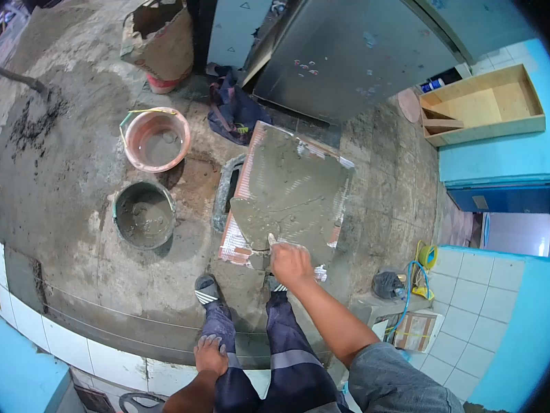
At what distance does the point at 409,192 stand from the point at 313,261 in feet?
4.693

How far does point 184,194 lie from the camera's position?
0.971 m

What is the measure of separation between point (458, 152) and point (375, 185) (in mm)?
1172

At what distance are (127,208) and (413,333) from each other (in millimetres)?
2287

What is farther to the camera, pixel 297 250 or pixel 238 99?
pixel 238 99

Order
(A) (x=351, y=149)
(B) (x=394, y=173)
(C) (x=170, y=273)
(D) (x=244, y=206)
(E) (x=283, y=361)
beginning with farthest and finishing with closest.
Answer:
1. (B) (x=394, y=173)
2. (A) (x=351, y=149)
3. (C) (x=170, y=273)
4. (E) (x=283, y=361)
5. (D) (x=244, y=206)

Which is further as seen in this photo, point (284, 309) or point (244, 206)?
point (284, 309)

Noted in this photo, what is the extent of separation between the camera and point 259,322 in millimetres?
1084

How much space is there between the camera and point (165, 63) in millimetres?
665

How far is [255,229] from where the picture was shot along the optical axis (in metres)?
0.556

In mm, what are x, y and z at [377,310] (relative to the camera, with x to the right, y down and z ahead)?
(703, 693, 1190)

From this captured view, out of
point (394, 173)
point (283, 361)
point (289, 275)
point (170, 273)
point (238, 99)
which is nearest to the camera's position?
point (289, 275)

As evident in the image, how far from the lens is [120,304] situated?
2.713 feet

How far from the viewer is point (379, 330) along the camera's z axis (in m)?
1.337

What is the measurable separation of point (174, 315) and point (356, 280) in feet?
3.861

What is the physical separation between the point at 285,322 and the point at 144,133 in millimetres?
1101

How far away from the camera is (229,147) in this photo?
3.465ft

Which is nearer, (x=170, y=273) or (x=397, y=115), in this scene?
(x=170, y=273)

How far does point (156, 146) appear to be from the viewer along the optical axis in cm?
87.6

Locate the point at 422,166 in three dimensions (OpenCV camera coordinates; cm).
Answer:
(143.4, -38.0, 166.8)

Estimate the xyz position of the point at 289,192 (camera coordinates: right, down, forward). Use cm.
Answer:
(4.1, -3.8, 59.5)

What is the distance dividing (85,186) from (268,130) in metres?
0.990

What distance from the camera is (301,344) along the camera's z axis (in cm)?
66.0
